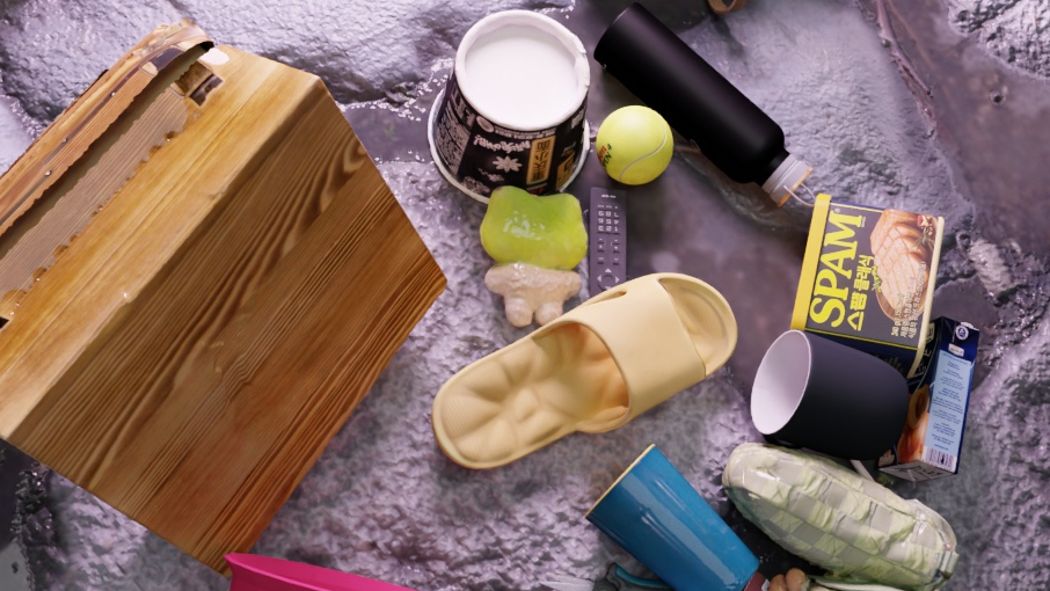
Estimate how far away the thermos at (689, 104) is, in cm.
92.3
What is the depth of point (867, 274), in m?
0.85
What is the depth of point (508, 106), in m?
0.81
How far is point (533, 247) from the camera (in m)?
0.84
